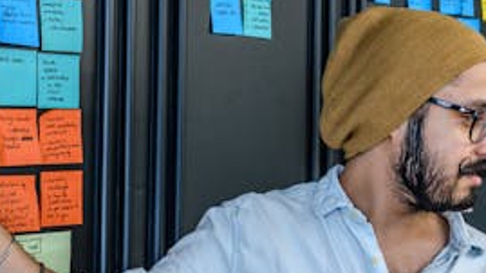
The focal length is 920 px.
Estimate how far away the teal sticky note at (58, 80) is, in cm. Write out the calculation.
Opposite edges: (58, 54), (58, 108)
True size ≈ 9.4 cm
Apparent size = 108 - 54 = 54 px
Distance = focal length × true size / apparent size = 920 × 9.4 / 54 = 160.1 cm
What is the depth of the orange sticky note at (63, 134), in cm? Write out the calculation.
Opposite edges: (60, 109), (60, 165)
True size ≈ 9.8 cm
Apparent size = 165 - 109 = 56 px
Distance = focal length × true size / apparent size = 920 × 9.8 / 56 = 161.0 cm
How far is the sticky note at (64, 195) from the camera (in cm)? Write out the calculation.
Opposite edges: (61, 170), (61, 227)
True size ≈ 10.0 cm
Apparent size = 227 - 170 = 57 px
Distance = focal length × true size / apparent size = 920 × 10.0 / 57 = 161.4 cm
